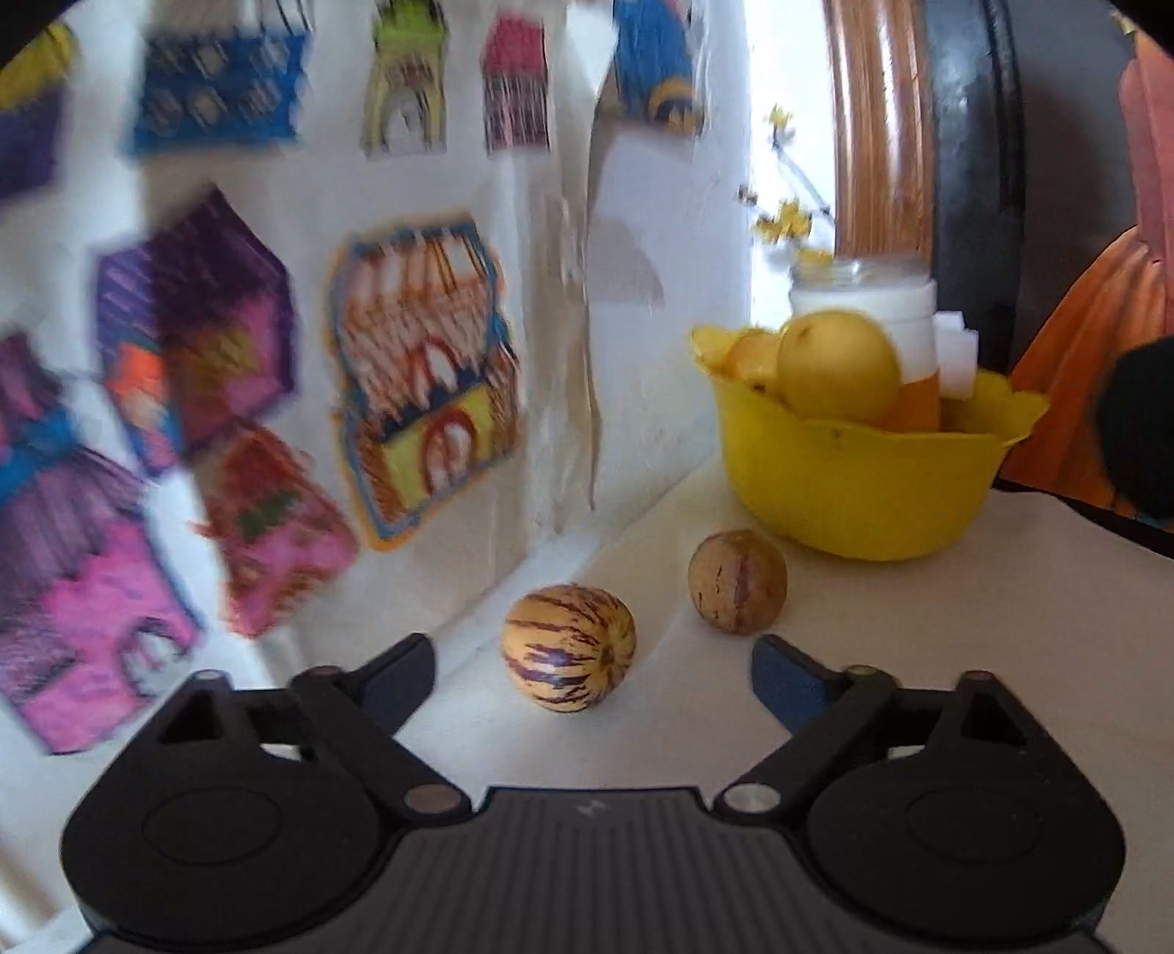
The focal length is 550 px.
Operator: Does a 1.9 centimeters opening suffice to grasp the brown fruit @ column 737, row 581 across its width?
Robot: Nope
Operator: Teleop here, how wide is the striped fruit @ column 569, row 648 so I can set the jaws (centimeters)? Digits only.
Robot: 5.3
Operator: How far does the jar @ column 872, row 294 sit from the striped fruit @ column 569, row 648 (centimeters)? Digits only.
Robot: 20.9
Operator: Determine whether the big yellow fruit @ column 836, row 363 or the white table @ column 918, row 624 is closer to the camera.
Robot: big yellow fruit
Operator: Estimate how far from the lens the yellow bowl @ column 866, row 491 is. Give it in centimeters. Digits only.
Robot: 23.3
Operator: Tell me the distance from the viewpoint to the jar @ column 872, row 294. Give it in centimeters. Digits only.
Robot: 21.9
